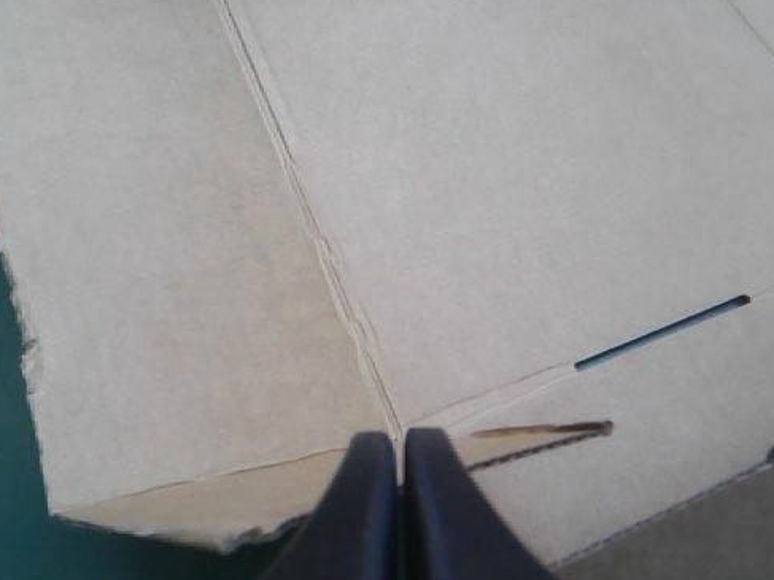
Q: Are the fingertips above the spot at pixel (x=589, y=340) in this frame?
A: No.
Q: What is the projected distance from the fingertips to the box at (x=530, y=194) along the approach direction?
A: Approx. 17.2cm.
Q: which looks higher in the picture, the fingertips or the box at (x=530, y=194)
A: The box at (x=530, y=194).
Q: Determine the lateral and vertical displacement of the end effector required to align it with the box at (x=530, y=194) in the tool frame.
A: Right 5.0cm and up 0.2cm.
